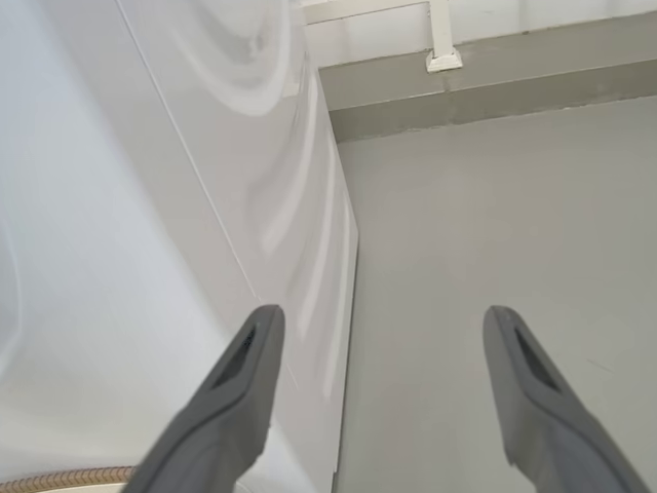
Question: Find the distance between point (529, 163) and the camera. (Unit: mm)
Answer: 875 millimetres

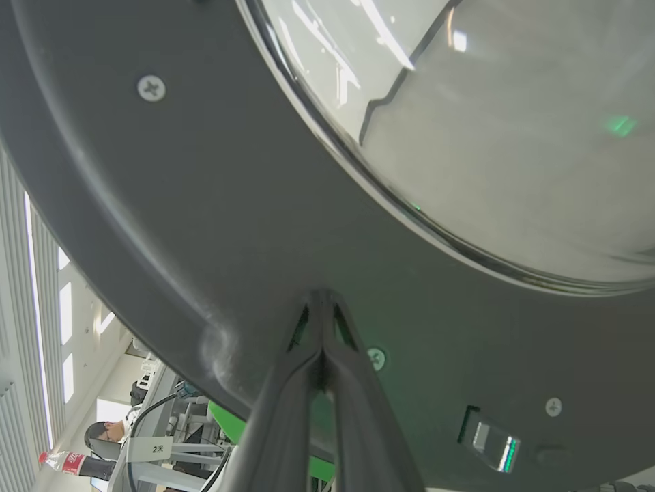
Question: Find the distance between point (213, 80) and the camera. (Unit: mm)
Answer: 109 millimetres

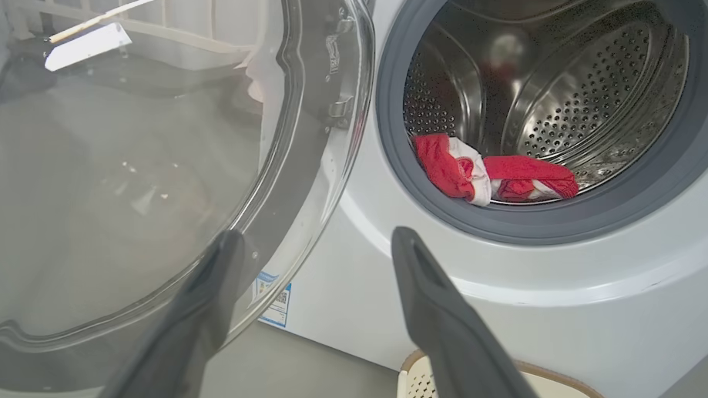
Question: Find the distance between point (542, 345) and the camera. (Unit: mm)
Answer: 516 millimetres

